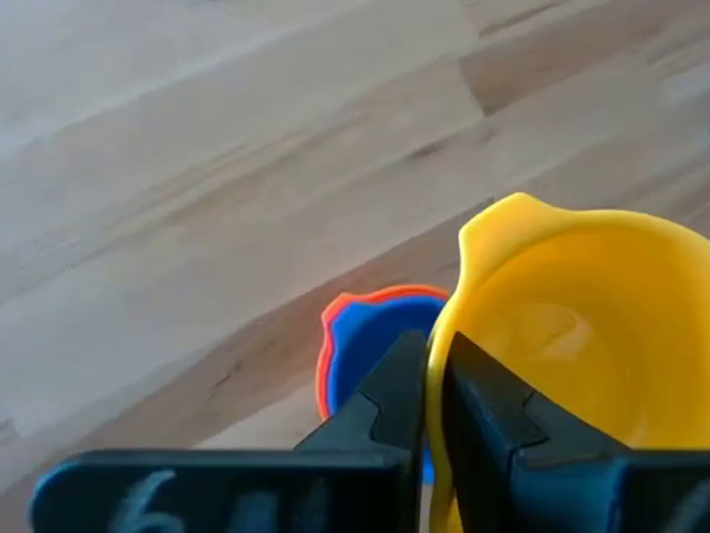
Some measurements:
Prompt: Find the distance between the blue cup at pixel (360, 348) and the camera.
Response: It's 8.0 inches away.

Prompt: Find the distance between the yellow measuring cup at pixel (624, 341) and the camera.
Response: It's 4.9 inches away.

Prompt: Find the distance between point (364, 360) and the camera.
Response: It's 8.1 inches away.

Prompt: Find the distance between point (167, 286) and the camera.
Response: It's 10.1 inches away.

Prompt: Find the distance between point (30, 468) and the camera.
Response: It's 9.7 inches away.

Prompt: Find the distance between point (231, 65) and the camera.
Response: It's 10.6 inches away.

